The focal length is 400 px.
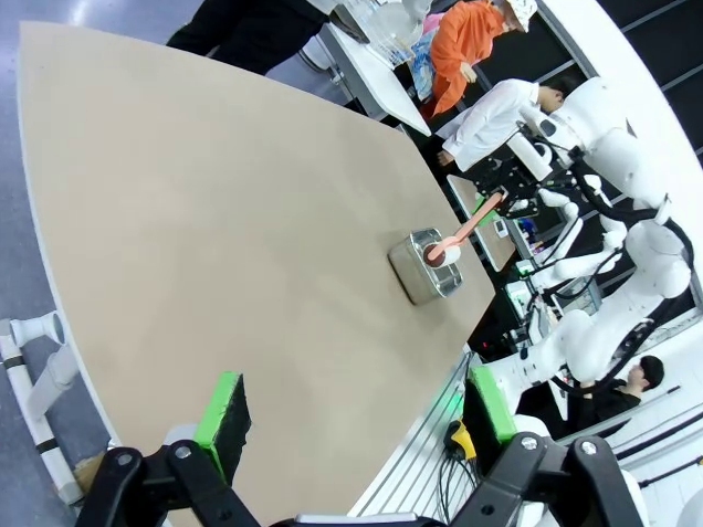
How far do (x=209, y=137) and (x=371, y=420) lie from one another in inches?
15.07

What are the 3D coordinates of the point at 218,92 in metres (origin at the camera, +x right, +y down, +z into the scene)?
(-0.183, -0.236, 0.499)

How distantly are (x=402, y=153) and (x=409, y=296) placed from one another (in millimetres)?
566

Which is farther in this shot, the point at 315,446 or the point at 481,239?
the point at 481,239

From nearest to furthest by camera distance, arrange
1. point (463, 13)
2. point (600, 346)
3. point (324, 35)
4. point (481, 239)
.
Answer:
point (600, 346) → point (324, 35) → point (463, 13) → point (481, 239)

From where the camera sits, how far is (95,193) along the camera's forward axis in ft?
0.93

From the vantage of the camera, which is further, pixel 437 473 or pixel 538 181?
pixel 437 473

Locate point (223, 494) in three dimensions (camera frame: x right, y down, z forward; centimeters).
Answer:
(-3.0, 5.5, 8.1)

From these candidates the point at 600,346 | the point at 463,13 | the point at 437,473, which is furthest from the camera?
the point at 463,13

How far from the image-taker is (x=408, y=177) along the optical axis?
3.357 ft

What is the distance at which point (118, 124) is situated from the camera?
0.33 metres

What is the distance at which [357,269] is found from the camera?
58.0 centimetres

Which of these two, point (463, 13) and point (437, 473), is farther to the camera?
point (463, 13)

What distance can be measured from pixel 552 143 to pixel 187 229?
54.0 centimetres

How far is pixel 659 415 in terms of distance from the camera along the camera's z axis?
97.69 inches

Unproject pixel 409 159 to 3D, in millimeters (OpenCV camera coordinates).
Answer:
(167, -300, 1126)

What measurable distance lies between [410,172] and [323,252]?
2.055ft

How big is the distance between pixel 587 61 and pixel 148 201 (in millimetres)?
4691

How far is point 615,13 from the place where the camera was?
10.395 ft

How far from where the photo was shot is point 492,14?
168.8 cm

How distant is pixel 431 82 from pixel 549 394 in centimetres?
186.3

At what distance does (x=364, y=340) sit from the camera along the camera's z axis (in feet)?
1.66

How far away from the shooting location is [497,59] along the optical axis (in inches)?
165.55
